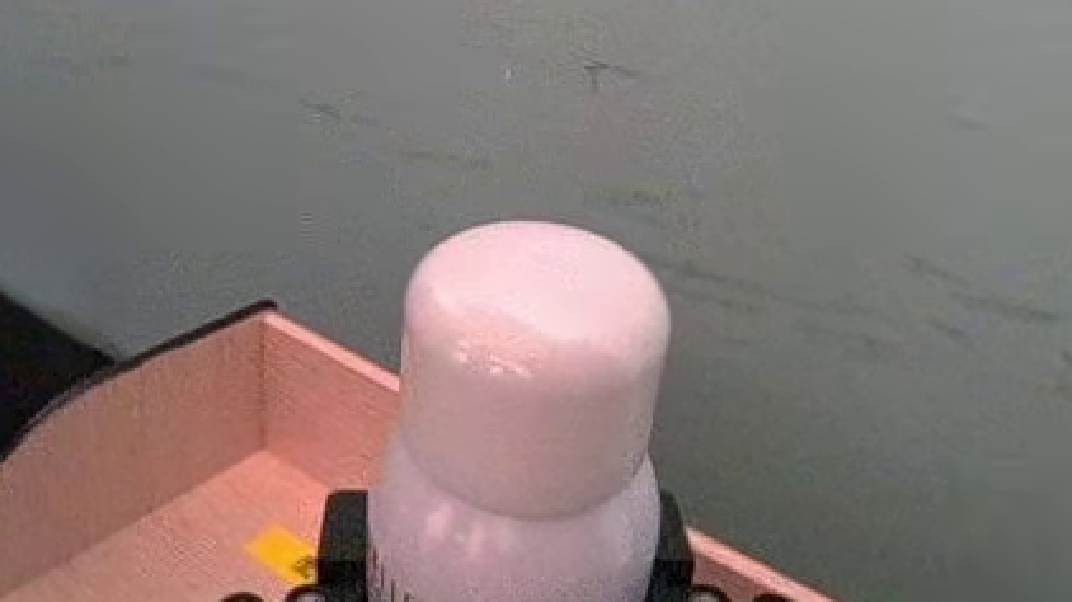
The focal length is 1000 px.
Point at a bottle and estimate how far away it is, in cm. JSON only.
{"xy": [514, 501], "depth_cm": 11.9}
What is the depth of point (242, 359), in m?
0.331
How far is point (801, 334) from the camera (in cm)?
30.9
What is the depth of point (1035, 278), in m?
0.265
